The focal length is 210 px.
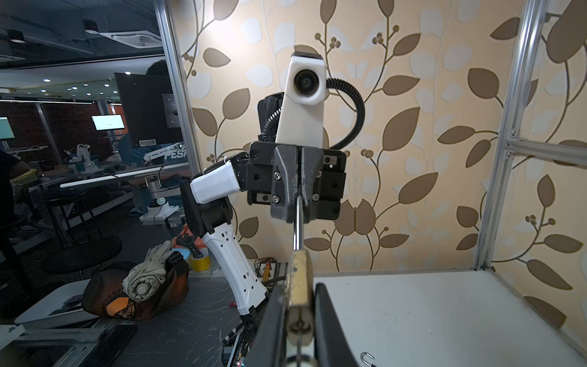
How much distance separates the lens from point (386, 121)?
0.671m

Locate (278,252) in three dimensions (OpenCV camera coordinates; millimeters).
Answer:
(-90, 276, 820)

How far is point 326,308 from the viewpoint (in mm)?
76

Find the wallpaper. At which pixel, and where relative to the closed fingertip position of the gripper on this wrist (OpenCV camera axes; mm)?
(422,79), offset (373, -334, 541)

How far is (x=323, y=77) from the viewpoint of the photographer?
17.2 centimetres

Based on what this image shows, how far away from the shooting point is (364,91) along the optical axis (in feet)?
2.130

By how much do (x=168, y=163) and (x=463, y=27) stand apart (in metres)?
1.082

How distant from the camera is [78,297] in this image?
1.080 metres

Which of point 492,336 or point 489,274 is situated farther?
point 489,274

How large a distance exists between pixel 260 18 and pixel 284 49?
0.103 m

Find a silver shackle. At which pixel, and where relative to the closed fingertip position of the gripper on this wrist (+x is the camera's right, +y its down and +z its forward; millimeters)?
[298,228], offset (-1, -22, 28)

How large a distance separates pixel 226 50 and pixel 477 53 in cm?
75.1

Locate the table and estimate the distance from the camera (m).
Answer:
(413, 314), 0.594 m

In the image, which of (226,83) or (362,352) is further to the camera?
(226,83)

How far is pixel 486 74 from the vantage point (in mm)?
625

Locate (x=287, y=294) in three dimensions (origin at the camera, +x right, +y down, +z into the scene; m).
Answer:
(-0.006, 0.044, 0.084)

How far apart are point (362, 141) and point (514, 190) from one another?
50.0cm

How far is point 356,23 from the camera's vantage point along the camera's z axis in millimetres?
601

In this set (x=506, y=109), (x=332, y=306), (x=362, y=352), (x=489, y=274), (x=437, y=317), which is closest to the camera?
(x=332, y=306)

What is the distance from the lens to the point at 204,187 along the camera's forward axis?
0.423 m
